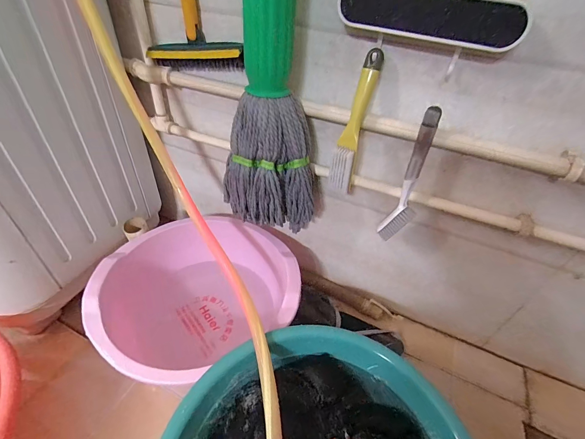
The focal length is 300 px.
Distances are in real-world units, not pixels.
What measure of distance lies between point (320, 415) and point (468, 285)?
1.401ft

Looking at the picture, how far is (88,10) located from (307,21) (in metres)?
0.331

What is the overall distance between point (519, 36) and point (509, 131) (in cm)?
13.5

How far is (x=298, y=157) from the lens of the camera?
506 millimetres

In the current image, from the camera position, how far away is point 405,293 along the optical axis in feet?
2.459

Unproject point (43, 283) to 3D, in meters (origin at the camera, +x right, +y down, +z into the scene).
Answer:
(-0.478, 0.122, 0.574)

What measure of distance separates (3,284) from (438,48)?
2.627ft

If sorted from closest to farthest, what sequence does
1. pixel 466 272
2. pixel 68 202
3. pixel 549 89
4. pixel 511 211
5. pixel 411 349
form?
pixel 549 89 → pixel 511 211 → pixel 68 202 → pixel 466 272 → pixel 411 349

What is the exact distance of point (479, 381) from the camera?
683 millimetres

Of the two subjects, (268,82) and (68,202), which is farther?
(68,202)

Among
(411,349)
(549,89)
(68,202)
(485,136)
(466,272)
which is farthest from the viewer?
(411,349)

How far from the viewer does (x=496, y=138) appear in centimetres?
44.6

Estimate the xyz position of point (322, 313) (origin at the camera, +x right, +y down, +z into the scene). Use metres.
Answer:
(0.074, 0.233, 0.743)

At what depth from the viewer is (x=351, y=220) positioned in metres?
0.663

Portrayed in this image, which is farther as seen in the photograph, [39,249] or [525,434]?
[525,434]

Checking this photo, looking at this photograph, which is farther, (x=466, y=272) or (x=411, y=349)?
(x=411, y=349)

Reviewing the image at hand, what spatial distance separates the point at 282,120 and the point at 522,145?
1.176 ft

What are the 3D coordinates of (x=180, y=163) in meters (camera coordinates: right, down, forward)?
(-0.294, -0.147, 0.788)

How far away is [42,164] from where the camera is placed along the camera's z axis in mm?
512

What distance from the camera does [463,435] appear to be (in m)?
0.426

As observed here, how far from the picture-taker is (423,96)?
45.5 cm

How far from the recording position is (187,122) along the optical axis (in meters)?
0.697

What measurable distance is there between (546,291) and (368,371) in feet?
1.294
